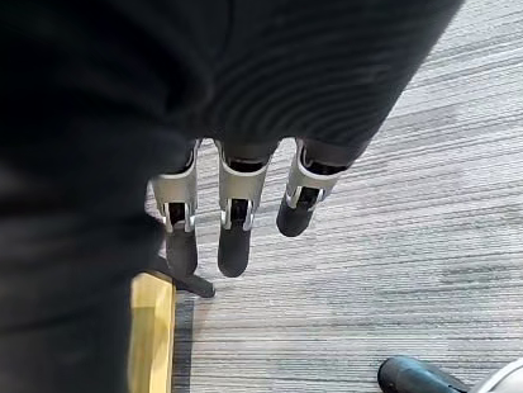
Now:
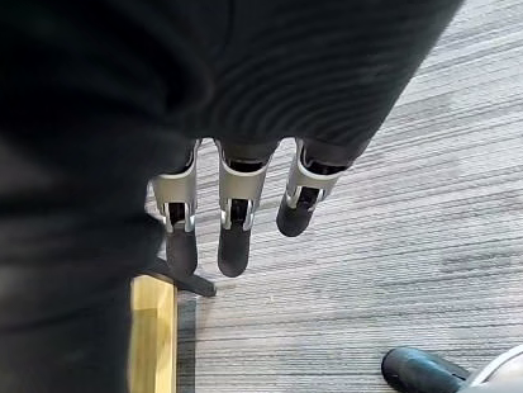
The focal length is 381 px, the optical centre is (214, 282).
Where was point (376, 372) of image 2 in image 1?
[372, 380]
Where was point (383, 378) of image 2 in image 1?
[378, 386]
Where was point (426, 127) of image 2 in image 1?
[431, 137]
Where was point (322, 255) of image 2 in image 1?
[322, 260]
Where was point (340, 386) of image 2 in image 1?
[335, 392]
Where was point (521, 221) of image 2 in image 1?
[522, 235]
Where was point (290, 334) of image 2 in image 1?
[287, 338]
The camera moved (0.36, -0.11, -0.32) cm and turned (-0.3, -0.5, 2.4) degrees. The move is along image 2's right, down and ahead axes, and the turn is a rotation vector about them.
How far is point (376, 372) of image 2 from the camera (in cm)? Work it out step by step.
In image 1: (372, 380)
Lens distortion: small
Corrected for the turn = (372, 380) rotated by (0.3, 0.5, -2.4) degrees = (380, 371)
Shift in x = 380 - 376 = 4 px, too small to triangulate
Depth by eye: about 54.2 cm
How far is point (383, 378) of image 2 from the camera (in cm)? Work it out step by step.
In image 1: (378, 386)
Lens distortion: small
Corrected for the turn = (378, 386) rotated by (0.3, 0.5, -2.4) degrees = (386, 377)
Shift in x = 386 - 383 = 3 px, too small to triangulate
Depth by eye: about 53.7 cm
